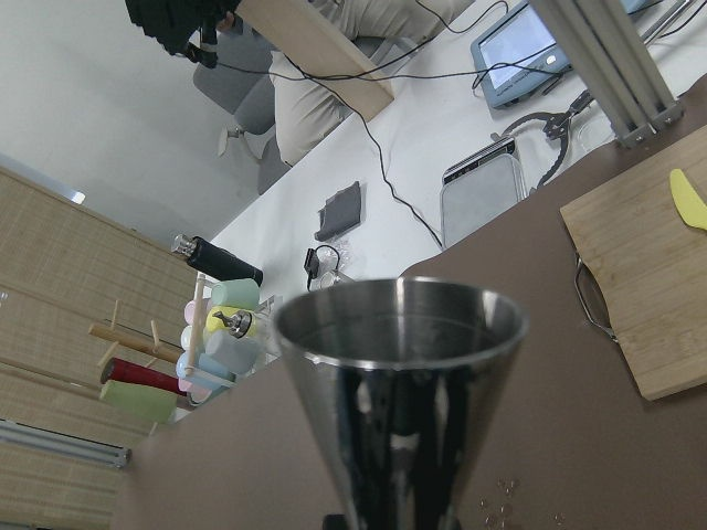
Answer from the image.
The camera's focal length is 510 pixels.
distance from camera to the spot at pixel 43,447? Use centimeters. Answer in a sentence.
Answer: The z-distance from the camera to the spot at pixel 43,447 is 102.9 cm.
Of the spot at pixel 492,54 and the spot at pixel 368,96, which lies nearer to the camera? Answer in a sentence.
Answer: Between the spot at pixel 492,54 and the spot at pixel 368,96, the one that comes first in depth is the spot at pixel 492,54.
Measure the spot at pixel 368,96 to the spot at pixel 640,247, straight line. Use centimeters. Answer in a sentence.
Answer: The actual distance between the spot at pixel 368,96 and the spot at pixel 640,247 is close to 82.8 cm.
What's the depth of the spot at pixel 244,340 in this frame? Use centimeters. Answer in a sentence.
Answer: As far as I can tell, the spot at pixel 244,340 is 99.5 cm from the camera.
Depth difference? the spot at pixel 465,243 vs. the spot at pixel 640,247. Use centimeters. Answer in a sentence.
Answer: Relative to the camera, the spot at pixel 465,243 is deeper than the spot at pixel 640,247 by 19.4 cm.
